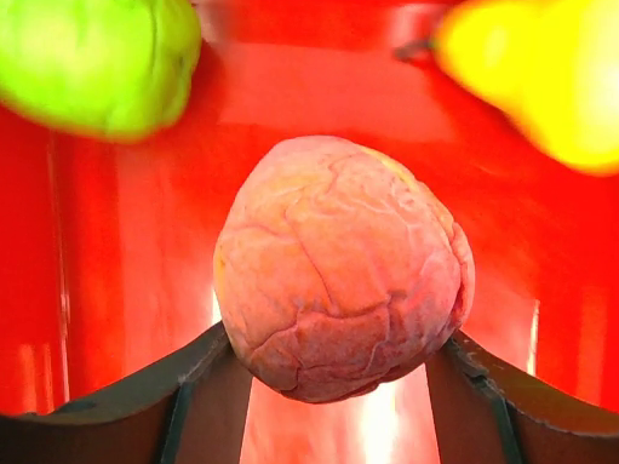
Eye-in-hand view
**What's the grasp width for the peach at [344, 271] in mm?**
around 56 millimetres

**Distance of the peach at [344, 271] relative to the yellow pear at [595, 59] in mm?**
around 132 millimetres

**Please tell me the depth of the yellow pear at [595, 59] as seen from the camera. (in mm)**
around 163 millimetres

